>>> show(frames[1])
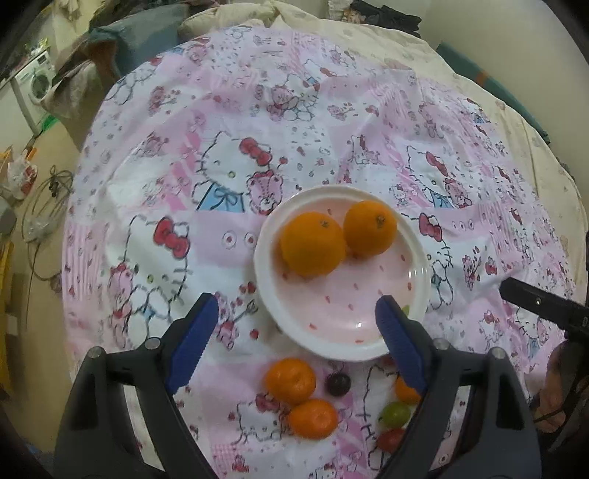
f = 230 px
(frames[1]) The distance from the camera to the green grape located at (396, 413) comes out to 15.7 centimeters.
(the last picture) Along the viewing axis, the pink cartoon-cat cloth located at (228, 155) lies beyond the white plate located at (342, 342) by 7.6 centimeters.
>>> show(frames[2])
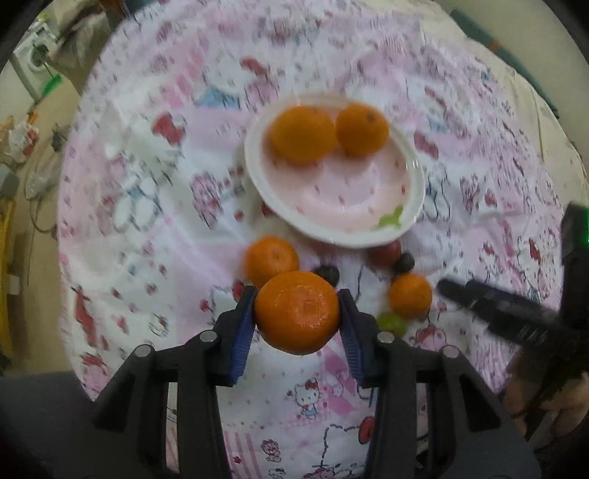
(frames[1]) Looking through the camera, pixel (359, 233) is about 22.8 centimeters away.
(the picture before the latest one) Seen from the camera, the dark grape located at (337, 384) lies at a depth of 17.6 centimeters.
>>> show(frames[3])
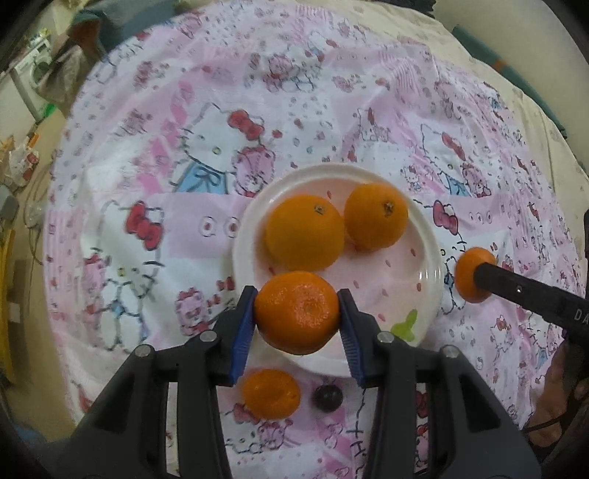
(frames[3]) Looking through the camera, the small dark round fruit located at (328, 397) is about 14.9 centimeters away.
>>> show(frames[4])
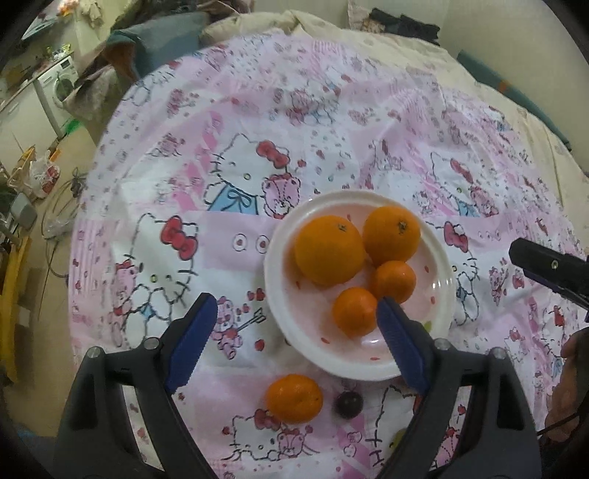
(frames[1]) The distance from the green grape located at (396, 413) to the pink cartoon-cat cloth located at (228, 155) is 35.4 centimeters.
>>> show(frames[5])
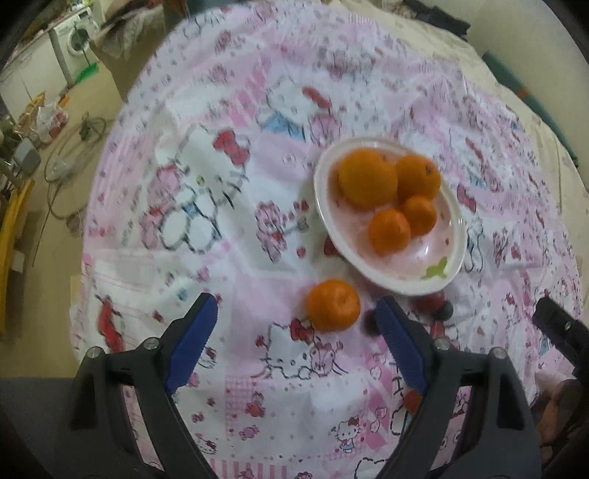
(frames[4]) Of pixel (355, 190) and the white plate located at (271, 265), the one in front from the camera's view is the white plate located at (271, 265).
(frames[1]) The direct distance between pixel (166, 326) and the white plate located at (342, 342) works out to 16.3 centimeters.
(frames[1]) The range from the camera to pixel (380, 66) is 56.7 centimeters.
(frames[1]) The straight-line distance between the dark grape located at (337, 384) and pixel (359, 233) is 15.3 centimeters.
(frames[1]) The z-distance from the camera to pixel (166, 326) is 16.8 centimeters.
